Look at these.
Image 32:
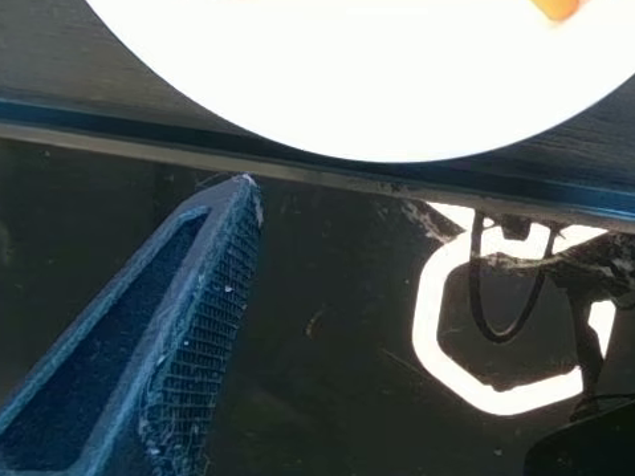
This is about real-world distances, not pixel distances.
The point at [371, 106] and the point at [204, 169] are 7 centimeters apart.
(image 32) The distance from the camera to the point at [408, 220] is 20 centimeters.
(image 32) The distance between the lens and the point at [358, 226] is 21 centimeters.
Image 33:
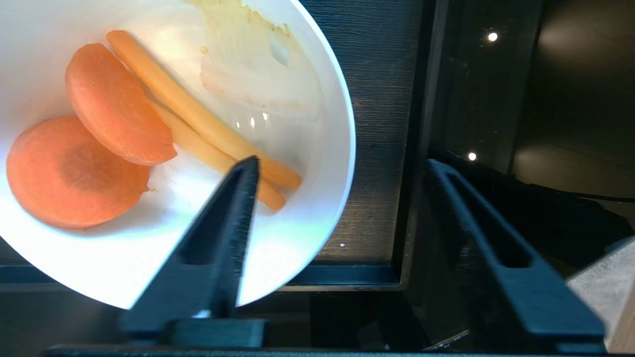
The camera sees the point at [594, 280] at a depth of 73 centimeters.
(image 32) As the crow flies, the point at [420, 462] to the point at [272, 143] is 9 centimeters.
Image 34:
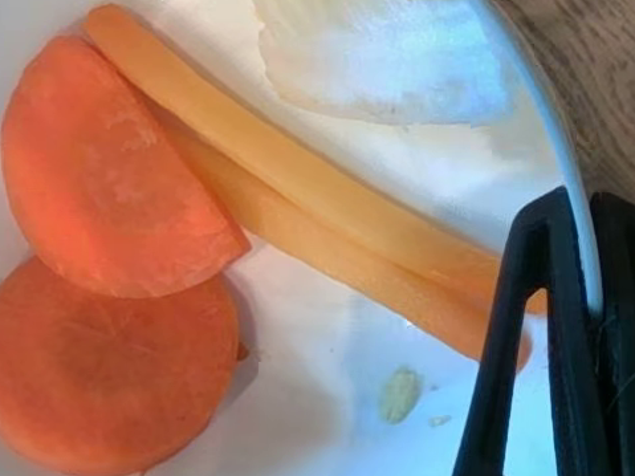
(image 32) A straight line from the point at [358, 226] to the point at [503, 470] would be 7 centimeters long.
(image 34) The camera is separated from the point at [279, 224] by 15 centimeters.
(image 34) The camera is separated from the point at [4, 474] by 16 centimeters.
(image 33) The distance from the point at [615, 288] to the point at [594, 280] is 6 centimeters.
